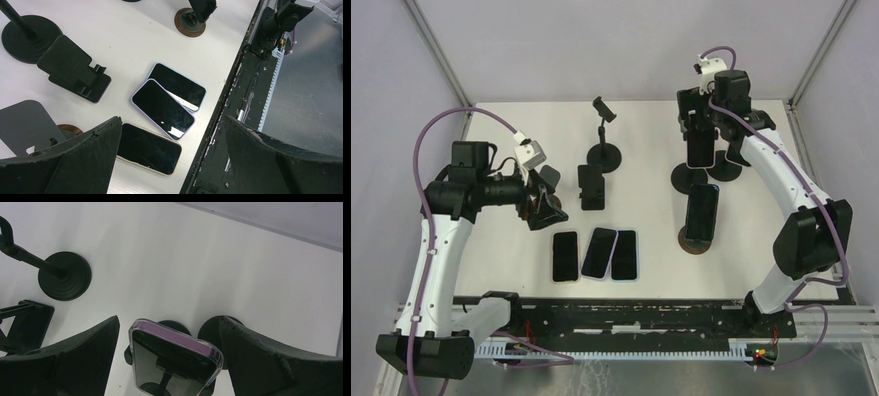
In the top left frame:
From the end effector fingertips to the grey plate stand at x=24, y=125 it is 10 inches.
